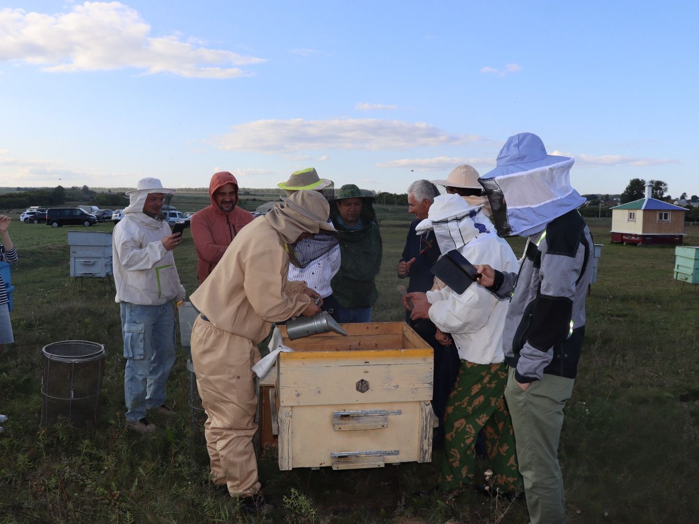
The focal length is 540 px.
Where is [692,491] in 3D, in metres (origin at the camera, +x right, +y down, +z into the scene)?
(2.48, 1.66, 3.95)

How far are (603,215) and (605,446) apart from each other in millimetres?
66879

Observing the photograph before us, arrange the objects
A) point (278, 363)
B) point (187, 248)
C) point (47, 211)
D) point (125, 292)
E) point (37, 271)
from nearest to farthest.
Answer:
point (278, 363)
point (125, 292)
point (37, 271)
point (187, 248)
point (47, 211)

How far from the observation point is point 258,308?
3316mm

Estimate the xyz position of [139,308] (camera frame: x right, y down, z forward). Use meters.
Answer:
(-1.80, 0.40, 4.60)

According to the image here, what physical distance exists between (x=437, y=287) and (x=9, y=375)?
4.88 metres

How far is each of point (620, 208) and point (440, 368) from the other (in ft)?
112

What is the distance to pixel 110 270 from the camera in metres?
11.7

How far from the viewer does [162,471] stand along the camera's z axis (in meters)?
3.97

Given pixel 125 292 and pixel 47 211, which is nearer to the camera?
pixel 125 292

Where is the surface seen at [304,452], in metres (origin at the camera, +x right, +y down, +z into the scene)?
(-0.27, 1.13, 3.20)

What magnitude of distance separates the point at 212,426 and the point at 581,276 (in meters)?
2.45

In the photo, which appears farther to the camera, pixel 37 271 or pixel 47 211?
pixel 47 211

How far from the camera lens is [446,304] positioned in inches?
137

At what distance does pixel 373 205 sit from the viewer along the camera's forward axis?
4.98 meters

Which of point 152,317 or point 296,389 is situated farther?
point 152,317

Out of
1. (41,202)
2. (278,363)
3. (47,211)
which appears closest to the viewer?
(278,363)

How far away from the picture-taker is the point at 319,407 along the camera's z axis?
124 inches

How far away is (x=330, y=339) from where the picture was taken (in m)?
4.01

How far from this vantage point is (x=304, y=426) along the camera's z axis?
317cm

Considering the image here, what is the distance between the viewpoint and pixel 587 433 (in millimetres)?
4780

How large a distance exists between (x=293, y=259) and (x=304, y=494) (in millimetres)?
1602

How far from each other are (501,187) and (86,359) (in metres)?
3.77
